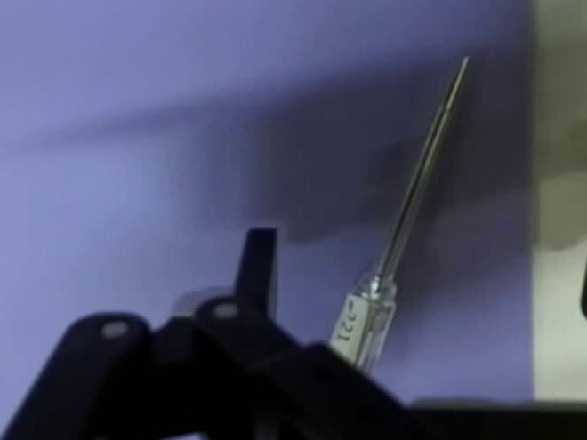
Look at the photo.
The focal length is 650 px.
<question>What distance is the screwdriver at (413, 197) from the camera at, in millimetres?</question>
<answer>186 millimetres.</answer>
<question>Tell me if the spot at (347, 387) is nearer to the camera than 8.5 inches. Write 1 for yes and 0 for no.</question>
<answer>1</answer>
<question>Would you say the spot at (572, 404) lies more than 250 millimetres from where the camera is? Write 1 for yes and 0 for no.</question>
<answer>0</answer>
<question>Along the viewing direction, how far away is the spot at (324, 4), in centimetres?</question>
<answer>17.3 centimetres.</answer>
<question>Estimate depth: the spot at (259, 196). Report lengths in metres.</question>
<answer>0.185 metres.</answer>
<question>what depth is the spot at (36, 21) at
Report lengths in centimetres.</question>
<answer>17.4 centimetres.</answer>
